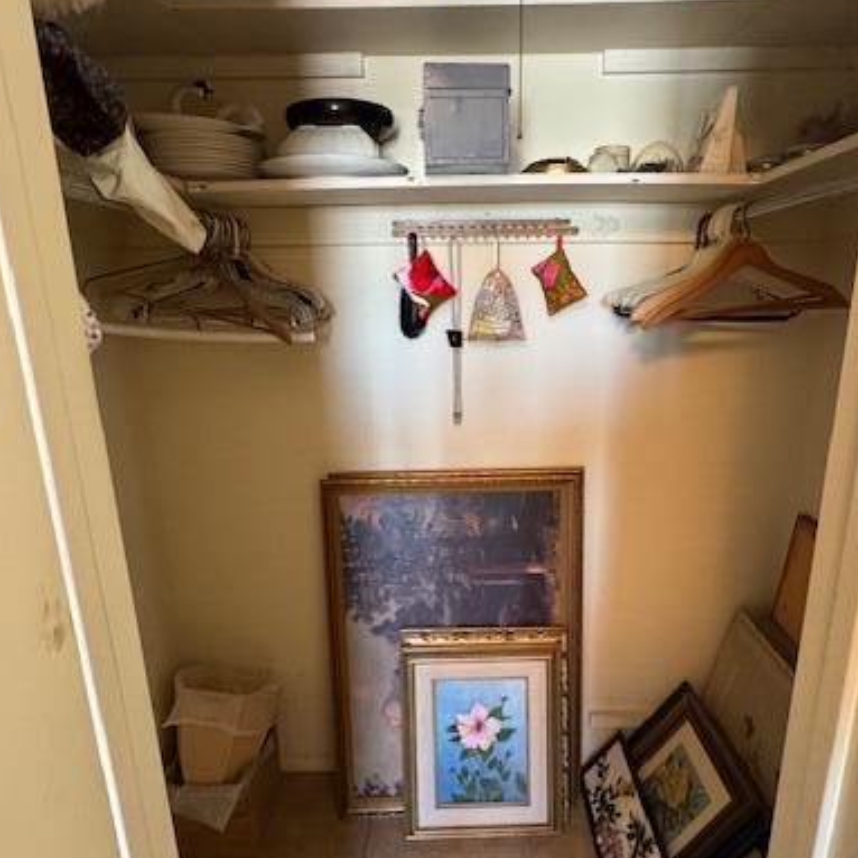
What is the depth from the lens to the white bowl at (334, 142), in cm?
120.2
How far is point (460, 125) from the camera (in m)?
1.211
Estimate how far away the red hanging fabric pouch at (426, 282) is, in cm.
144.0
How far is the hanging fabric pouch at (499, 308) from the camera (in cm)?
147.0
